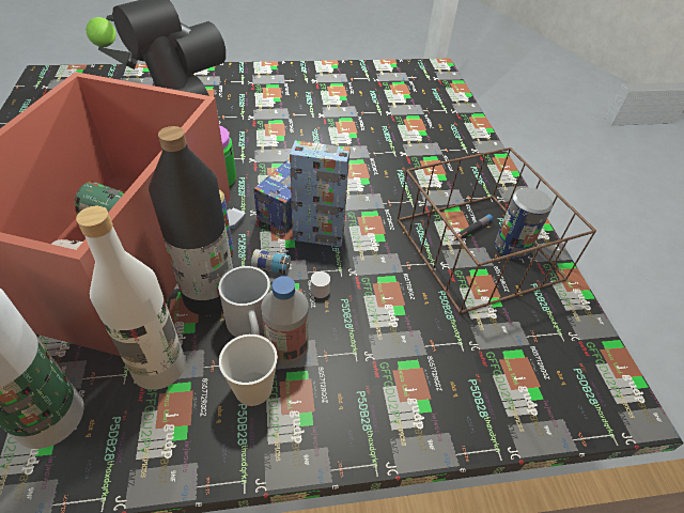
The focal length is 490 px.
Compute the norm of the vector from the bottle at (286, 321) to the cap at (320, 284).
I get 15.5 centimetres.
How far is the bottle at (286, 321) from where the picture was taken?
Looks like 65.6 centimetres.
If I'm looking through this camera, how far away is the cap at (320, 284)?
80.0 centimetres, roughly.
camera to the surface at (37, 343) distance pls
I'd estimate 56.2 centimetres.
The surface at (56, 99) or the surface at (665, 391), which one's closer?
It's the surface at (56, 99).
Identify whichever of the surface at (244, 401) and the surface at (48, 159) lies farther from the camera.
The surface at (48, 159), I'd say.
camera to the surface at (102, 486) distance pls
60.7 centimetres from the camera.
